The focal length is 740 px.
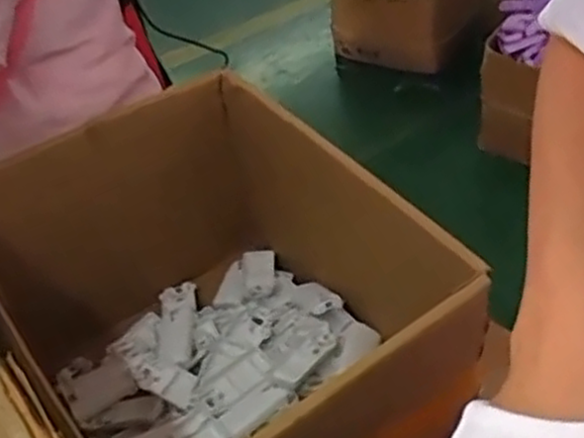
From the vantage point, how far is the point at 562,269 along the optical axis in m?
0.316

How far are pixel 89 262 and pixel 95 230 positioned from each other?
0.053 metres

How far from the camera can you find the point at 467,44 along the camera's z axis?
5.979 ft

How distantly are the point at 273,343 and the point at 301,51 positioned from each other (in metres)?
1.237

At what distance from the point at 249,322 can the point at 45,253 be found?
245mm

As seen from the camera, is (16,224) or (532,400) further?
(16,224)

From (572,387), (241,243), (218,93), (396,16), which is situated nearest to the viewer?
(572,387)

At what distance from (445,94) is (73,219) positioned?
112.4 cm

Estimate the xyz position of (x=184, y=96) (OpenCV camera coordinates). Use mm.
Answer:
(-123, -143, 880)

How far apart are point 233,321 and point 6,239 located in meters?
0.270

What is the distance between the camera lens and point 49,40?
2.771 ft

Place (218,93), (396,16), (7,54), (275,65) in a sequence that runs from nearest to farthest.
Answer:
(7,54), (218,93), (396,16), (275,65)

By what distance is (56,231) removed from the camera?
2.770 feet

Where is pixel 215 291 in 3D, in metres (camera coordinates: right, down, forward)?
(-0.103, 0.099, 1.032)

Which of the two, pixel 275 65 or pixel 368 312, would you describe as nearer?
pixel 368 312

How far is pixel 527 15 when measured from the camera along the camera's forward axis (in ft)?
4.792

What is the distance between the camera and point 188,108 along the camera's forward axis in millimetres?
878

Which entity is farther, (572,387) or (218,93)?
(218,93)

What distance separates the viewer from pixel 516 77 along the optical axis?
4.827 ft

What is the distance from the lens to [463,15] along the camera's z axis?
5.918ft

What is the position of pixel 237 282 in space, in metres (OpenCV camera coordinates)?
(-0.072, 0.085, 1.009)

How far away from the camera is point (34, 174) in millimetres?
793

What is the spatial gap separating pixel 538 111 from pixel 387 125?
1365mm
